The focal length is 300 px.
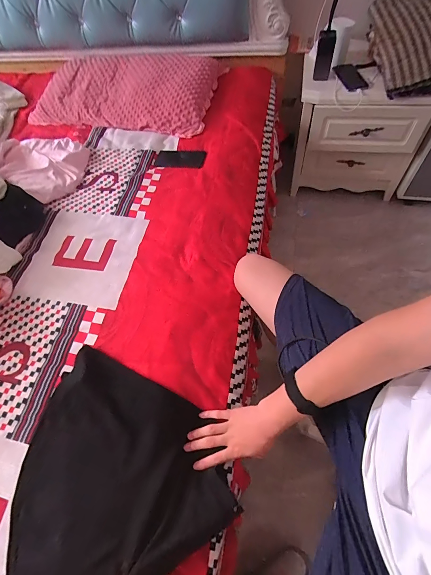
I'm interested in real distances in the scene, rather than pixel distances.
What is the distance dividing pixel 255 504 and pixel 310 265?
2.931ft

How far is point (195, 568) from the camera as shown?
0.50 m

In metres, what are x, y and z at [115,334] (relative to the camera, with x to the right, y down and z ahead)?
(-0.227, 0.106, 0.677)

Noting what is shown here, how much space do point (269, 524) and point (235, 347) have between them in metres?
0.55

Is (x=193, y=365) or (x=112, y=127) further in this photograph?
(x=112, y=127)

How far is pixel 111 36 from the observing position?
1184mm

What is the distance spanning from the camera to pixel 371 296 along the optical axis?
46.61 inches

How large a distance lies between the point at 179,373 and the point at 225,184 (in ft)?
1.88

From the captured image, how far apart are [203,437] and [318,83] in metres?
1.14

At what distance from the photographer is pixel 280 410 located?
1.575 feet

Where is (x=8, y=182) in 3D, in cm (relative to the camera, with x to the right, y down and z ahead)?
(-63.8, -32.4, 91.4)

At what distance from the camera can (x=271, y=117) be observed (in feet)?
3.48

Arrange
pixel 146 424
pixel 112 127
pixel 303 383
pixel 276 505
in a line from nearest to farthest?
pixel 303 383 → pixel 146 424 → pixel 276 505 → pixel 112 127

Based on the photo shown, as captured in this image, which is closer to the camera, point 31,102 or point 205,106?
point 205,106

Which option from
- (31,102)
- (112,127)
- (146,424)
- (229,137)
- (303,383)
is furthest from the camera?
(31,102)

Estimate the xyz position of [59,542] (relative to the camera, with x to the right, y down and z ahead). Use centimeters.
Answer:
(-25.7, 42.0, 50.0)

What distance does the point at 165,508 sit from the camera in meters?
0.52

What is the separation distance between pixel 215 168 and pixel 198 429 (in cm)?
73.6

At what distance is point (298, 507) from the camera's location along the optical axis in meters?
0.84

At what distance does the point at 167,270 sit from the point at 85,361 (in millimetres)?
277

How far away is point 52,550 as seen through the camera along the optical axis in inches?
19.48

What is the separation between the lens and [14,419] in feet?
2.00

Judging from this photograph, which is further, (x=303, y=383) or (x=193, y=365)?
(x=193, y=365)
